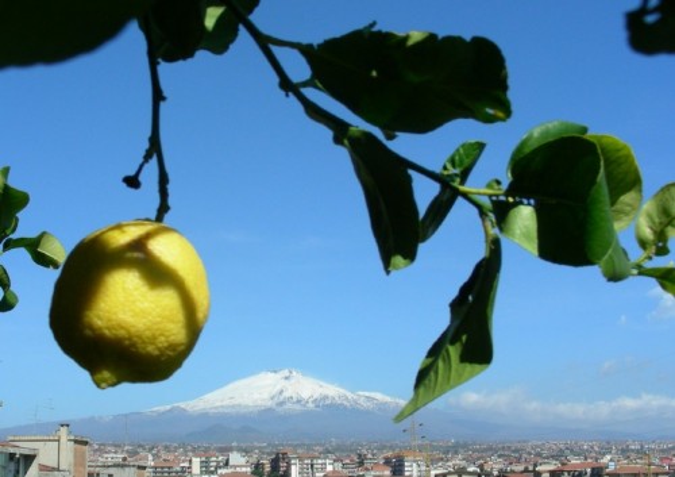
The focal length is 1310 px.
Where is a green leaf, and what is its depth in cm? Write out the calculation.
Location: (412, 77)
Opposite edges: (309, 66), (506, 88)
Span in the image = sqrt((506 - 309)^2 + (88 - 66)^2) = 198 px
Actual span ≈ 9.2 cm
Distance = focal length * actual span / span in the image = 1310 * 9.2 / 198 = 60.9 cm
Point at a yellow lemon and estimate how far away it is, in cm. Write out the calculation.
Location: (130, 303)
Opposite edges: (92, 379), (170, 229)
Span in the image = sqrt((170 - 92)^2 + (379 - 229)^2) = 169 px
Actual span ≈ 7.4 cm
Distance = focal length * actual span / span in the image = 1310 * 7.4 / 169 = 57.4 cm
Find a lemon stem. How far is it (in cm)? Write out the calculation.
Location: (154, 135)
Opposite edges: (146, 19), (157, 219)
Span in the image = sqrt((157 - 146)^2 + (219 - 19)^2) = 200 px
Actual span ≈ 9.9 cm
Distance = focal length * actual span / span in the image = 1310 * 9.9 / 200 = 64.8 cm
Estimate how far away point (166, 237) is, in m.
0.59
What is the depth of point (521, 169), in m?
0.60
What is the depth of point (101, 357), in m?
0.56
